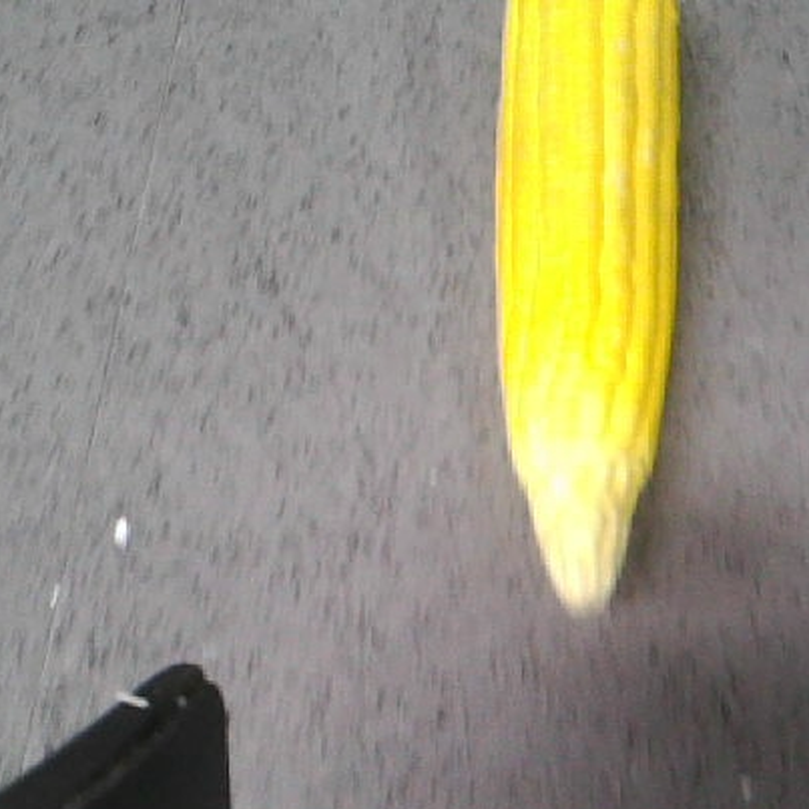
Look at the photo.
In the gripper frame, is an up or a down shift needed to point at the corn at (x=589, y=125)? up
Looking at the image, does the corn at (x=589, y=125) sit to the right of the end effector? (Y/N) Y
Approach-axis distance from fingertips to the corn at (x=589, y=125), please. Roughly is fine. about 17 centimetres
